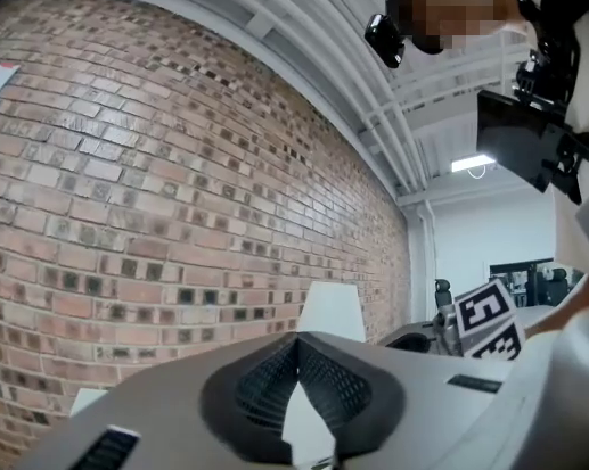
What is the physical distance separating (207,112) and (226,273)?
24.14 inches

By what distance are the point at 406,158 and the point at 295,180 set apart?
1570mm

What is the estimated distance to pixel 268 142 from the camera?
742 mm

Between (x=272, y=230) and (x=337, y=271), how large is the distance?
503 millimetres

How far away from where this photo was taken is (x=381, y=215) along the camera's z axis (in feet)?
5.615

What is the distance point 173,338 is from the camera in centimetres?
36.8

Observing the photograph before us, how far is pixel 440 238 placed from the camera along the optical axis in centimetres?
226.8

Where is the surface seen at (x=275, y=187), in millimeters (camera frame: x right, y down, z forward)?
(-83, -209, 733)

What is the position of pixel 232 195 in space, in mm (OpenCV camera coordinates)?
(-217, -144, 583)

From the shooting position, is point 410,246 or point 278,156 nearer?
point 278,156

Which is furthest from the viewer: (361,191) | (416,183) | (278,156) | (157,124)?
(416,183)

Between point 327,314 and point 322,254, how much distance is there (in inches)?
18.74

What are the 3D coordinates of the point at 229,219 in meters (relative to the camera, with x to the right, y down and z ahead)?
(-0.220, -0.056, 0.561)

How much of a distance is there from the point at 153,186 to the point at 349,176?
125.8cm

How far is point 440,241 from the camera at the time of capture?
225.6 centimetres

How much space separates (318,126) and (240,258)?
1.050 m

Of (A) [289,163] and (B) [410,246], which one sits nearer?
(A) [289,163]

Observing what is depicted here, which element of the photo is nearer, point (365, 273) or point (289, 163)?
point (289, 163)

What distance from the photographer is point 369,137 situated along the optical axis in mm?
1826

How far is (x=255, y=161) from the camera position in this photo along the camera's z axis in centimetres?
67.6

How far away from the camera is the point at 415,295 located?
2406mm

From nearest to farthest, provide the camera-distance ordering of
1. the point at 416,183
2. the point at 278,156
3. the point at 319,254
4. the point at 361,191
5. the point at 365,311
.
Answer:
the point at 278,156 < the point at 319,254 < the point at 365,311 < the point at 361,191 < the point at 416,183

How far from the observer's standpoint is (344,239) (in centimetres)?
108.0
